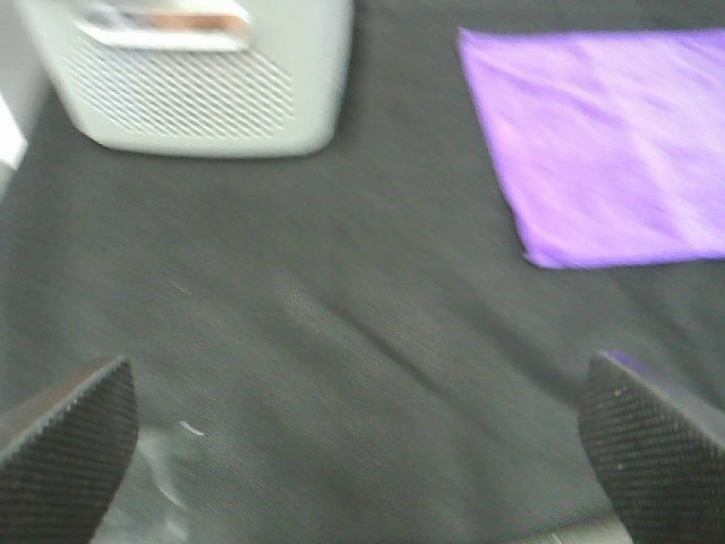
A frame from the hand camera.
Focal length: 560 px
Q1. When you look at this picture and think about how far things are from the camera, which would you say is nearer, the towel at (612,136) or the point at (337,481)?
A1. point at (337,481)

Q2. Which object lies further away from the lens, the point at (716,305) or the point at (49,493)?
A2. point at (716,305)

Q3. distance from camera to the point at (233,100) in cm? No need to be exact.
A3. 46

